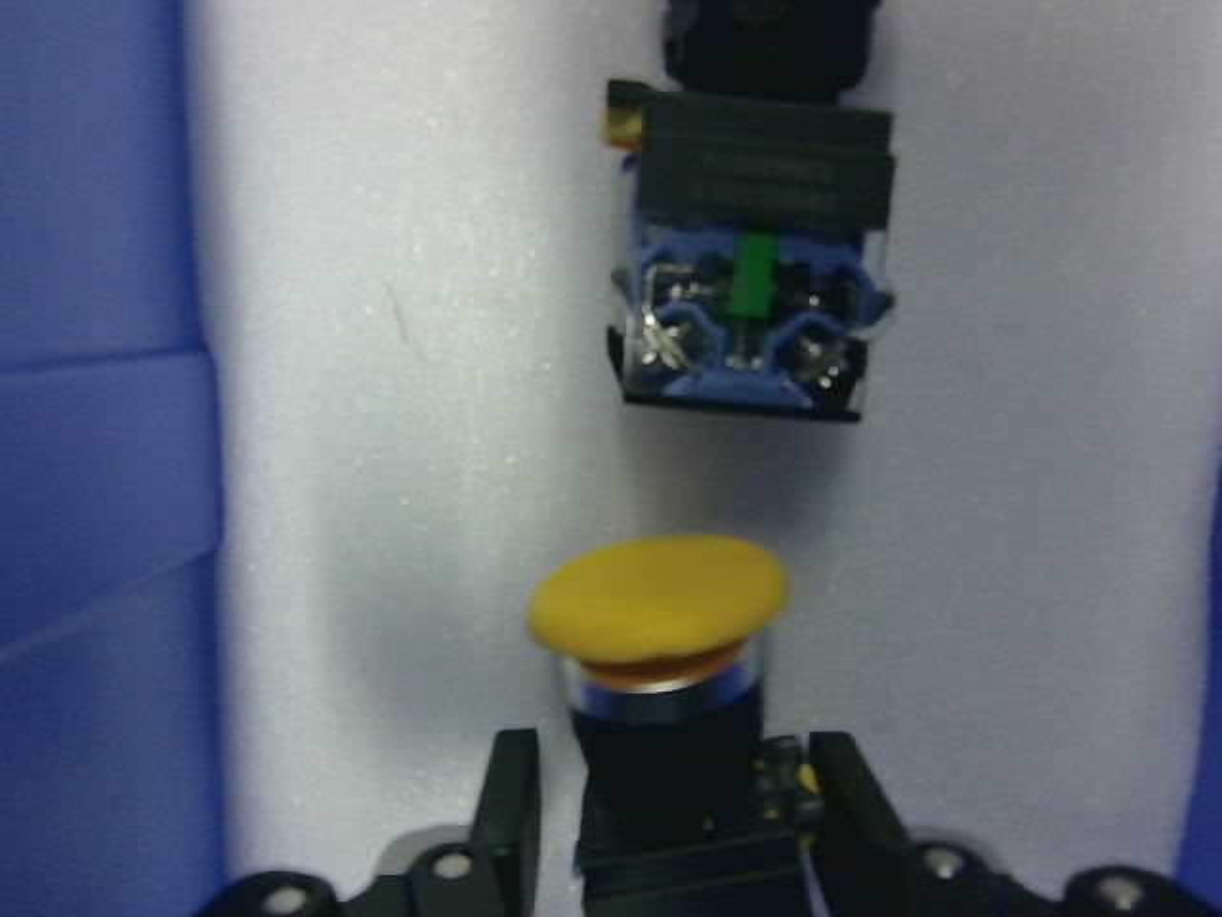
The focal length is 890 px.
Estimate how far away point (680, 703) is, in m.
0.12
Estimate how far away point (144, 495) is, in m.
0.13
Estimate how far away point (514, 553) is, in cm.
15.1
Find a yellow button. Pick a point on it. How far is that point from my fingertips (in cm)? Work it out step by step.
Where the fingertips would meet: at (684, 779), depth ~ 16.0 cm
Yellow button: at (669, 597), depth ~ 12.3 cm
Ahead = object depth - fingertip depth = 12.3 - 16.0 = -3.7 cm
Right of the fingertips ~ -0.5 cm
Down from the fingertips ~ -3.9 cm
Straight-line distance = sqrt(ahead**2 + right**2 + down**2) = sqrt((-3.7)**2 + (-0.5)**2 + (-3.9)**2) = 5.4 cm
